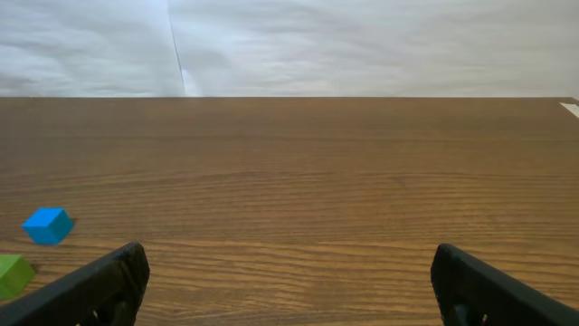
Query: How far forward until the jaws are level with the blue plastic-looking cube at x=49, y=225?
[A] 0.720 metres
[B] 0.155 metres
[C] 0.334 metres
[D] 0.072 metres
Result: B
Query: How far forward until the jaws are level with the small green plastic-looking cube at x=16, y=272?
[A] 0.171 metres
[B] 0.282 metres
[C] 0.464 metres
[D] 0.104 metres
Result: D
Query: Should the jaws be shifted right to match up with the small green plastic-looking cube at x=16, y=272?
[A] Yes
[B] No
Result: B
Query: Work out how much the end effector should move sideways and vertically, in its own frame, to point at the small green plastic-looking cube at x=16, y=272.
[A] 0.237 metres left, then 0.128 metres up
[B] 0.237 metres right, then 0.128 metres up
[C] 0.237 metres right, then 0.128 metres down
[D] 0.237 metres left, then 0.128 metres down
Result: D
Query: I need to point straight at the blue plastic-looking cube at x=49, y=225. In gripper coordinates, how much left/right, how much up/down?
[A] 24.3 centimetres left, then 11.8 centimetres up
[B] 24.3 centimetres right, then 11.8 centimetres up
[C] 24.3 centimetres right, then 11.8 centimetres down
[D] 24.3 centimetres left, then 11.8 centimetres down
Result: D
